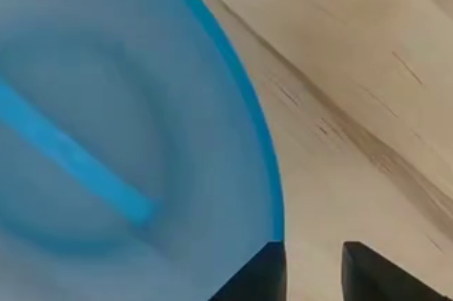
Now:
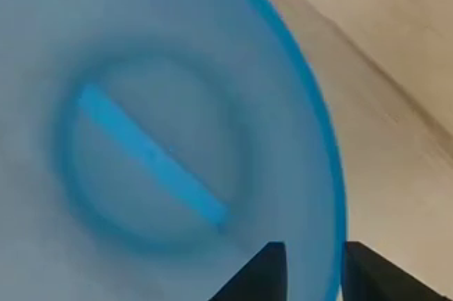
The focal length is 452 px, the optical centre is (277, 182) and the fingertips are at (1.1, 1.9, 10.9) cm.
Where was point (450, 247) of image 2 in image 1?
[356, 228]
